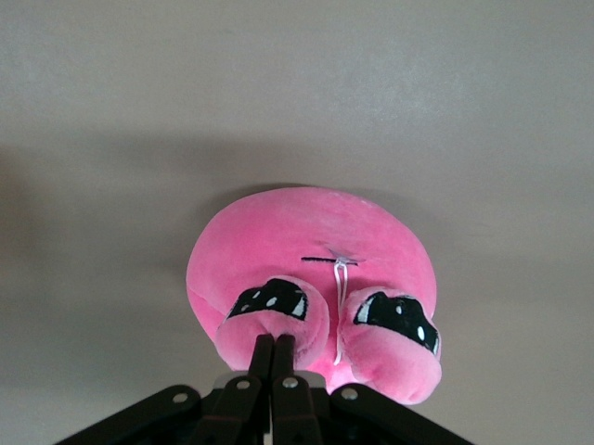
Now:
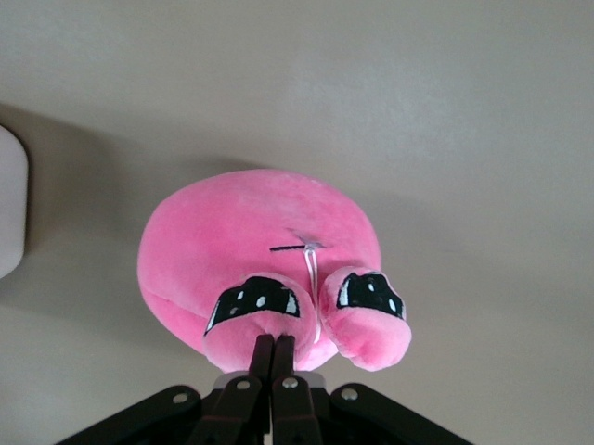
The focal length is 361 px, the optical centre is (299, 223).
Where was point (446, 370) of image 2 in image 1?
[486, 388]
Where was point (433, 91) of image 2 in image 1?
[417, 17]
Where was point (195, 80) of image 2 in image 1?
[87, 54]
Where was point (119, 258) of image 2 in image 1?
[42, 304]
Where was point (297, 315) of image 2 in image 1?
moved
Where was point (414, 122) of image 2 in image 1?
[397, 66]
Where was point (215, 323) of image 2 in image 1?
moved
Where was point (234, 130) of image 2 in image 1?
[153, 115]
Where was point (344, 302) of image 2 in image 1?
moved
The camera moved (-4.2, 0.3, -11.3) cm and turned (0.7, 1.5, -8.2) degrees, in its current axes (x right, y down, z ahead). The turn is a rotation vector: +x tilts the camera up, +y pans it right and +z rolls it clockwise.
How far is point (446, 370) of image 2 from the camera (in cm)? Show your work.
Match in image 1: (486, 388)
Lens distortion: small
Corrected for the turn = (486, 388) rotated by (-0.7, -1.5, 8.2) degrees = (450, 416)
Shift in y = 416 - 370 = 46 px
Pixels from centre = 416 - 223 = 193 px
Depth = (focal length × move down - pixels from centre × move ahead) / shift = (361 × 0.3 - 193 × (-11.3)) / 46 = (108.3 - (-2180.9)) / 46 = 2289.2 / 46 = 49.8 cm
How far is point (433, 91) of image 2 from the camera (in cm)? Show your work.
Match in image 1: (417, 17)
Lens distortion: small
Corrected for the turn = (417, 17) rotated by (-0.7, -1.5, 8.2) degrees = (433, 43)
Shift in y = 43 - 91 = -48 px
Pixels from centre = 43 - 223 = -180 px
Depth = (focal length × move down - pixels from centre × move ahead) / shift = (361 × 0.3 - (-180) × (-11.3)) / (-48) = (108.3 - 2034) / (-48) = -1925.7 / (-48) = 40.1 cm
